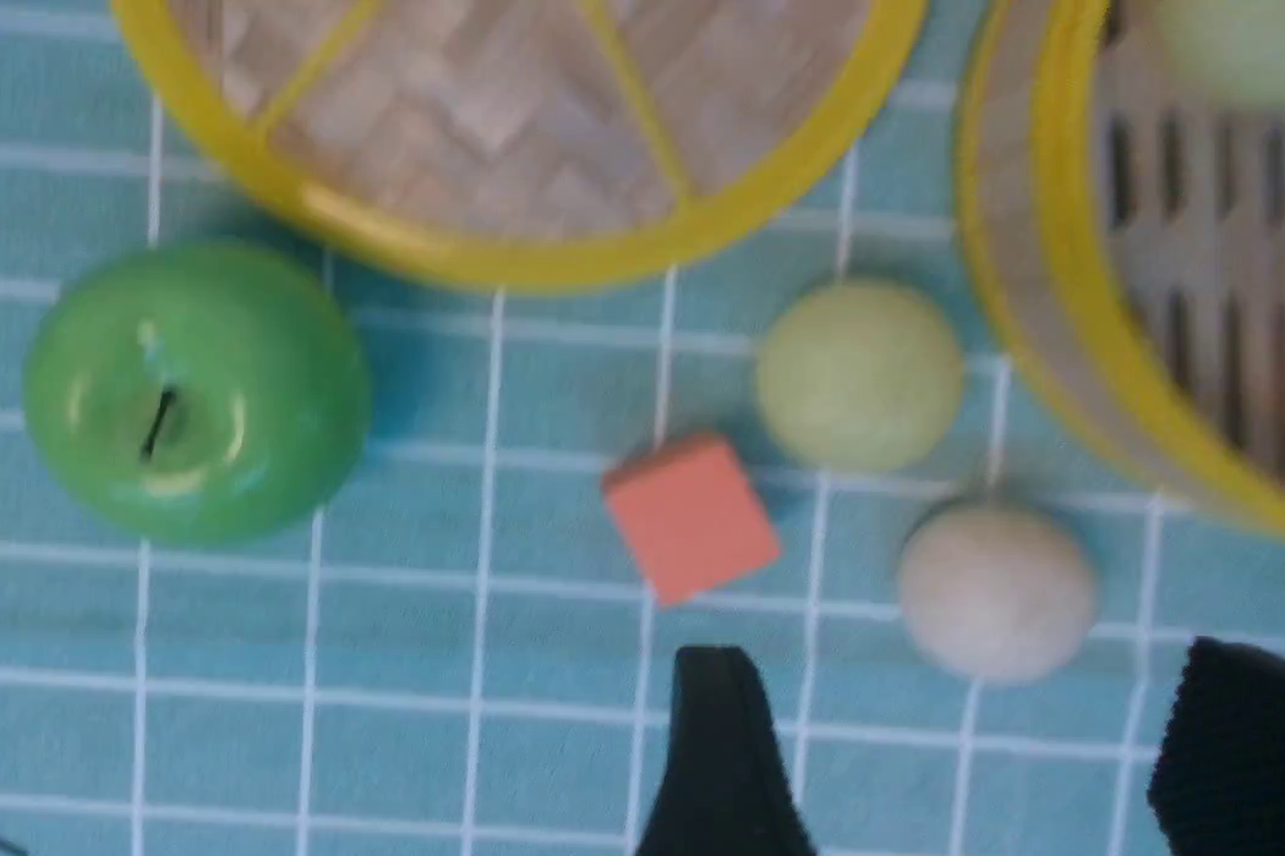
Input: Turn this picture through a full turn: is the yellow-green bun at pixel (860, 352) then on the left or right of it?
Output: right
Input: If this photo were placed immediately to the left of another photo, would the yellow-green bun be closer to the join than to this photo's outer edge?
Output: yes
